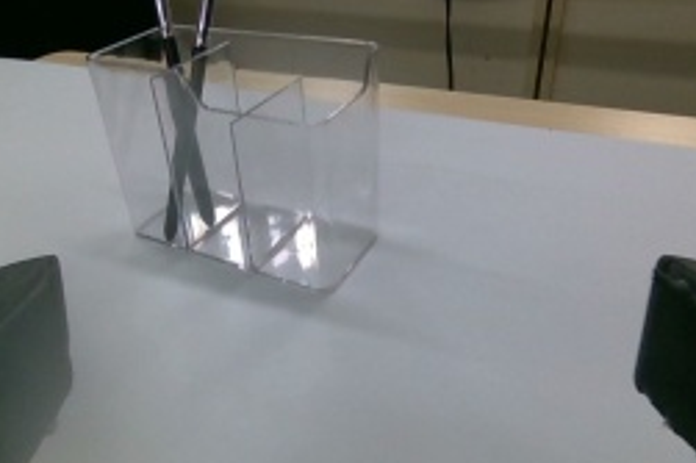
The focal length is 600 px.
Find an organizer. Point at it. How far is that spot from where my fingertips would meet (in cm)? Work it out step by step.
Where the fingertips would meet: at (346, 271), depth ≈ 11.2 cm
Organizer: at (239, 128), depth ≈ 25.2 cm
Forward = object depth - fingertip depth = 25.2 - 11.2 = 14.0 cm
Right of the fingertips ≈ -3.3 cm
Down from the fingertips ≈ -5.2 cm
Total distance = √(forward² + right² + down²) = √(14.0² + (-3.3)² + (-5.2)²) = 15.3 cm
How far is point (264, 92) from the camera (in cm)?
30.7
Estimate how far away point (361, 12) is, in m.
1.518
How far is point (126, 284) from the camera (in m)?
0.300
